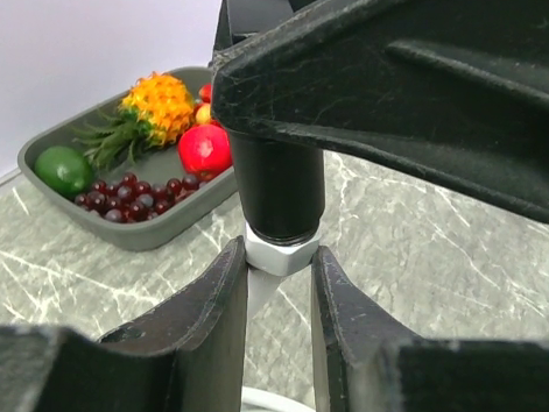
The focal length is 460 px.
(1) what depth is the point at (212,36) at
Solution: 91.4 centimeters
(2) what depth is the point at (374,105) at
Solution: 9.0 centimeters
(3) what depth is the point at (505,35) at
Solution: 7.9 centimeters
